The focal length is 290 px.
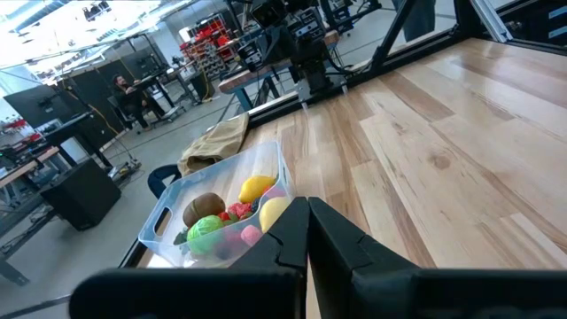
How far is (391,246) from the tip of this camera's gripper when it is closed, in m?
0.199

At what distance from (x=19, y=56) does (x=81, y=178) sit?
2734 millimetres

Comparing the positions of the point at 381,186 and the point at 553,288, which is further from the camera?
the point at 381,186

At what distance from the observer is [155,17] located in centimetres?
479.8

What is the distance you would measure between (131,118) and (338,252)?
5.739 meters

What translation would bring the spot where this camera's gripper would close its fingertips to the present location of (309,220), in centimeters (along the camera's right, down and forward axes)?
(-0.3, -0.2, -2.5)

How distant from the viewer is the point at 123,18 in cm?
470.6

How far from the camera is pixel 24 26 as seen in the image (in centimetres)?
423.3

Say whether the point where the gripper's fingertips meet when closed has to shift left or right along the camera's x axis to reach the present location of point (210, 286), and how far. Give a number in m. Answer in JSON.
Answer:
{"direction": "left", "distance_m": 0.019}

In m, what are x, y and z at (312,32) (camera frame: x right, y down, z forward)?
(0.049, -0.241, 0.531)

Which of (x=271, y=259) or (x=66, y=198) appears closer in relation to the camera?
(x=271, y=259)

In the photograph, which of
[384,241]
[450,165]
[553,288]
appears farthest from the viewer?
[450,165]

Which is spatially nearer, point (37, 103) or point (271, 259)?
point (271, 259)

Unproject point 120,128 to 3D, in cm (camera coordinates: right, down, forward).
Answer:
(-284.0, -59.0, 491.3)

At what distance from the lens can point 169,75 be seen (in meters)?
5.025

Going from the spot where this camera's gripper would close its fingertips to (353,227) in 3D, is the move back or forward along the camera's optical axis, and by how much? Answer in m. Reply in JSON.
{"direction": "back", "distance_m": 0.031}

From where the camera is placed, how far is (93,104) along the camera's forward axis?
4.514 metres

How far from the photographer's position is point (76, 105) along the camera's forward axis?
408.5cm

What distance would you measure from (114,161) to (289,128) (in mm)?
4668

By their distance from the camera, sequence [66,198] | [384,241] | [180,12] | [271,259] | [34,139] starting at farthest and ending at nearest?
1. [180,12]
2. [34,139]
3. [66,198]
4. [384,241]
5. [271,259]

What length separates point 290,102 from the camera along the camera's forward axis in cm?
80.9

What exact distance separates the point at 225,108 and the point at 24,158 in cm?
250.3

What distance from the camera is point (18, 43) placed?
13.881 ft

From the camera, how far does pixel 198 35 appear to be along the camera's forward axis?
15.760ft

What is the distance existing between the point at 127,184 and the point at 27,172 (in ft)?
3.274

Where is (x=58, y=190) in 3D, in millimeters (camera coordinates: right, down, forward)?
(-2348, 296, 2926)

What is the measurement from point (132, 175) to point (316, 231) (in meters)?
4.376
